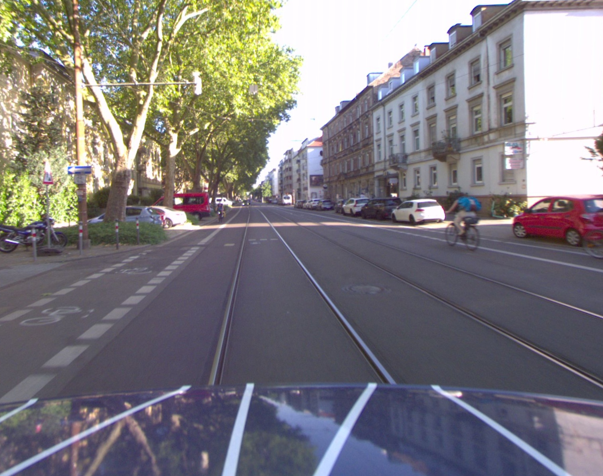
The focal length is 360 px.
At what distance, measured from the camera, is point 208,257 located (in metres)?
10.4

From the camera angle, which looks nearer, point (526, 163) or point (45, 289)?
point (45, 289)

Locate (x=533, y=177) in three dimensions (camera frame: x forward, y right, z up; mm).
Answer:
(22171, 12790, 3547)

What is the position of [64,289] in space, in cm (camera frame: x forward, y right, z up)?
(691, -487, -108)

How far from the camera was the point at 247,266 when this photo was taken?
9119 mm

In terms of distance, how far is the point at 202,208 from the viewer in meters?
30.6

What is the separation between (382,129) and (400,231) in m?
26.8

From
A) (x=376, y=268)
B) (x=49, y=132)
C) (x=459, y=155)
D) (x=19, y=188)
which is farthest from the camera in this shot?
(x=459, y=155)

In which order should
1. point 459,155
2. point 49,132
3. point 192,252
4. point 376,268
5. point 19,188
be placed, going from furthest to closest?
point 459,155
point 49,132
point 19,188
point 192,252
point 376,268

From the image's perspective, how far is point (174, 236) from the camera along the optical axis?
17.5m

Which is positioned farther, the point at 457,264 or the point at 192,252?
the point at 192,252

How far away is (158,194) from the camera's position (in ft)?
159

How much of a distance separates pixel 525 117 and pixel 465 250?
1462 centimetres

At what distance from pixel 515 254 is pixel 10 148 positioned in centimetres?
2520

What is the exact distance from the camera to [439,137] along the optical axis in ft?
101

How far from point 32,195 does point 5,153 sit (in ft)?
21.6

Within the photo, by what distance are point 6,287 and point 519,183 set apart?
81.6ft

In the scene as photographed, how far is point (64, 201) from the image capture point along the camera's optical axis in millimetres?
22043

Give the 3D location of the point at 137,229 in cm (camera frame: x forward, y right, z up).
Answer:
(1236, -599, 29)

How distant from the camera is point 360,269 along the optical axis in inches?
338

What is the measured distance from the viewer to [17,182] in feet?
61.4

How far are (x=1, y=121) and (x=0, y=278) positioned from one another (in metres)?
19.8

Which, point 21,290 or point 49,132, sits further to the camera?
point 49,132
